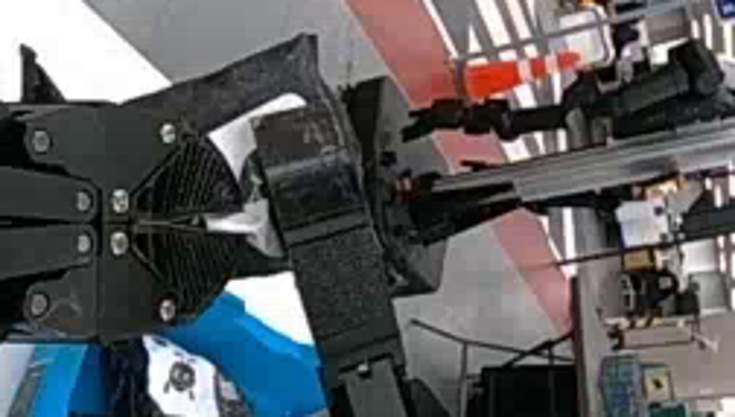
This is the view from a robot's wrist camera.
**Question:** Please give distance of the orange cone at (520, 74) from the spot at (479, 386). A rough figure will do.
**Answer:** About 2.1 m

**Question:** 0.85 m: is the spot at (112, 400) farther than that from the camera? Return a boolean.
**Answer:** False

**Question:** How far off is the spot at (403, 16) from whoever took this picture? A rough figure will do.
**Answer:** About 3.3 m

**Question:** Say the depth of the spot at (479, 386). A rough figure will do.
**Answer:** About 2.8 m

